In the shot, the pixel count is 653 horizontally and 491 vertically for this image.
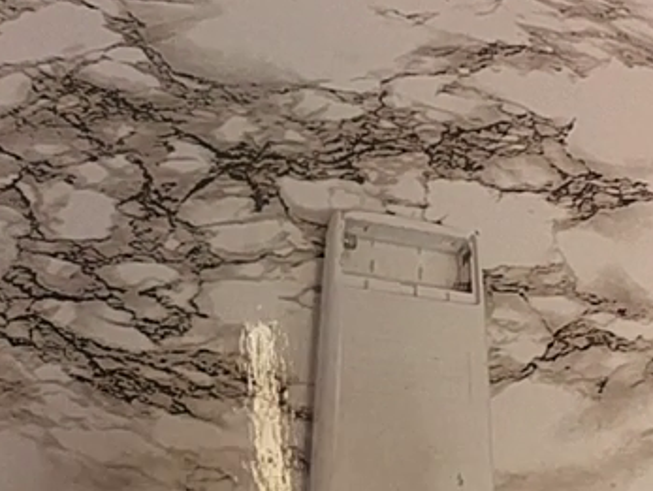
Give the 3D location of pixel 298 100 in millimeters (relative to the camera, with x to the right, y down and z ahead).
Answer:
(-12, -60, 260)

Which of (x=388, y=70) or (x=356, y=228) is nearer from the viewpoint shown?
(x=356, y=228)

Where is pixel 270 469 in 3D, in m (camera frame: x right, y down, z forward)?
(-0.018, 0.066, 0.181)

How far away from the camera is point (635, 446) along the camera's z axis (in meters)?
0.208

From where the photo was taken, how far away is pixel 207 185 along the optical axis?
22.9cm

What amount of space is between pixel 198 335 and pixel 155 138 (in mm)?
82

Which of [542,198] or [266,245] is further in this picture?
[542,198]

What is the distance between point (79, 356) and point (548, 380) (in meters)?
0.160

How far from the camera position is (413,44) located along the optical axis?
0.974ft

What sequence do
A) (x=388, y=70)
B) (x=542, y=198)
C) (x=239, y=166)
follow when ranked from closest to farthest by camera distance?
(x=239, y=166) < (x=542, y=198) < (x=388, y=70)

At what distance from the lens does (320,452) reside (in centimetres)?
17.6

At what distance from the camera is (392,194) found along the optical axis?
24.5 cm

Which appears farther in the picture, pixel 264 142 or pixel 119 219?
pixel 264 142

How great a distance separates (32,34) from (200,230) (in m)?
0.126

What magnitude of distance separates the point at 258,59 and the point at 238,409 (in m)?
0.152

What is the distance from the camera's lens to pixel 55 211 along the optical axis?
210 mm

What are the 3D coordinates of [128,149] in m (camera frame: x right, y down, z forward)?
(-0.074, -0.036, 0.229)

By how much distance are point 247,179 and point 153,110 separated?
4.9 cm

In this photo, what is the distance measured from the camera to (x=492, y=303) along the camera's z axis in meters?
0.228

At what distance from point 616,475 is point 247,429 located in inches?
5.13

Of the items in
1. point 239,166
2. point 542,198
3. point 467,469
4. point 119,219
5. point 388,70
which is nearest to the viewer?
point 467,469

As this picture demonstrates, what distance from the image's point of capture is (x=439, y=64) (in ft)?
0.958

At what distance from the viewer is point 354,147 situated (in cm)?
25.3
